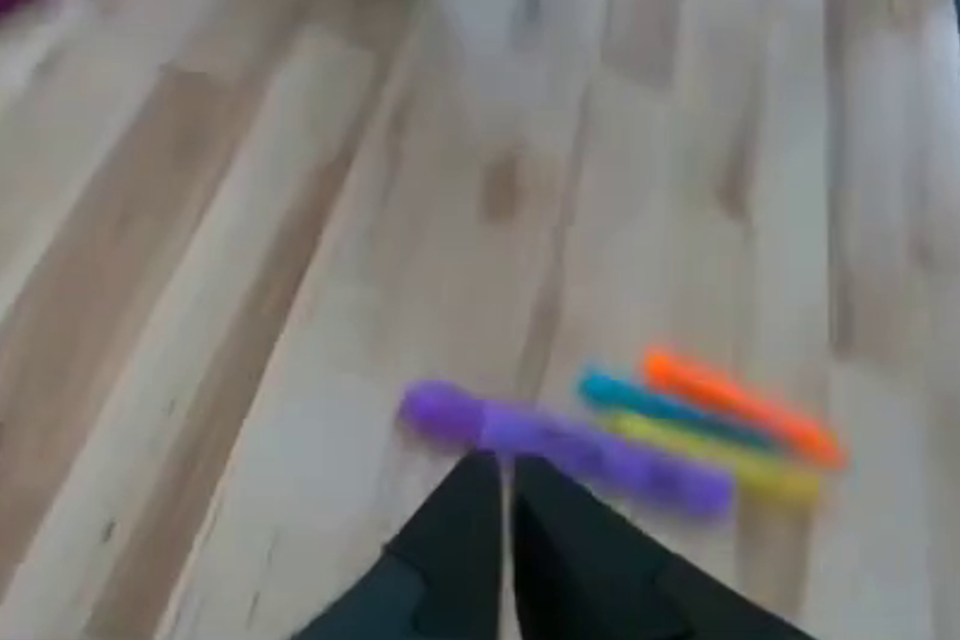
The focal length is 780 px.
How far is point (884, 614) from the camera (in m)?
0.285
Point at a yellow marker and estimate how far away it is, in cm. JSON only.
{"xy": [778, 480], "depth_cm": 29.4}
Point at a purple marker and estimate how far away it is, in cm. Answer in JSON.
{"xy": [504, 427], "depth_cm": 26.9}
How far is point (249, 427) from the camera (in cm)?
26.2
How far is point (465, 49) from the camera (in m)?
0.371
